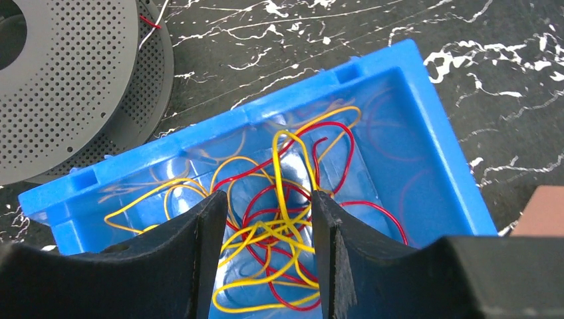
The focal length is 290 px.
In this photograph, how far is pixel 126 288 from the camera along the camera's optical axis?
5.2 cm

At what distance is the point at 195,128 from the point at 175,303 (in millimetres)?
82

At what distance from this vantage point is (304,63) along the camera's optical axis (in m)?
0.251

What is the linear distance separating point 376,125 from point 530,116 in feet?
0.554

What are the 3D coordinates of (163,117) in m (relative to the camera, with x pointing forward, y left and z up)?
(0.247, 0.103, 0.038)

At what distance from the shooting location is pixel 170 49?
24.9cm

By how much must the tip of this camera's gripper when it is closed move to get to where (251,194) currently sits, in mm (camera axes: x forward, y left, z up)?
(91, 18, -9)

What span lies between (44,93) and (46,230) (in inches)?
5.06

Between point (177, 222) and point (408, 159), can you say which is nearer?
point (177, 222)

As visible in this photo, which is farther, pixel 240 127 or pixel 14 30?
pixel 14 30

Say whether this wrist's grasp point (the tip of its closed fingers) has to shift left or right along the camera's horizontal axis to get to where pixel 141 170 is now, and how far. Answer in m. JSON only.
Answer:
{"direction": "left", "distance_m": 0.058}

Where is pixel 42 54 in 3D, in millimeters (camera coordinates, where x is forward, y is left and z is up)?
(182, 153, 69)

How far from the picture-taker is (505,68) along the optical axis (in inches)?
10.02

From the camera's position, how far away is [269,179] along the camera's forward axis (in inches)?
9.36

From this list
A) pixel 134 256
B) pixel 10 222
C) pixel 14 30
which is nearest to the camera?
pixel 134 256

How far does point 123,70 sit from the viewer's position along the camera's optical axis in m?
0.182

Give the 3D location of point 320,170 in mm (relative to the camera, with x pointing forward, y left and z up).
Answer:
(242, -32, -7)

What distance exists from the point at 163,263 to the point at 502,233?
287 millimetres

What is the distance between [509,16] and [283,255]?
29.3cm

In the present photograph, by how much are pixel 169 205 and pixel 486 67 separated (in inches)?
11.88

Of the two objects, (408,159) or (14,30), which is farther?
(14,30)

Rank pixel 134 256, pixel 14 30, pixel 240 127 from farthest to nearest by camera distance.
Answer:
pixel 14 30
pixel 240 127
pixel 134 256

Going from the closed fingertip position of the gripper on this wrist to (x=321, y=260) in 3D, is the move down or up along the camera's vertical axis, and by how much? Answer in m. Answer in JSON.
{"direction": "down", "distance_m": 0.018}

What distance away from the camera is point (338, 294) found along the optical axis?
0.079m

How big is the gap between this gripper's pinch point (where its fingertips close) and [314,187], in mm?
90

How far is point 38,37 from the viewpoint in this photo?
0.182m

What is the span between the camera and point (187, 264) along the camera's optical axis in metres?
0.083
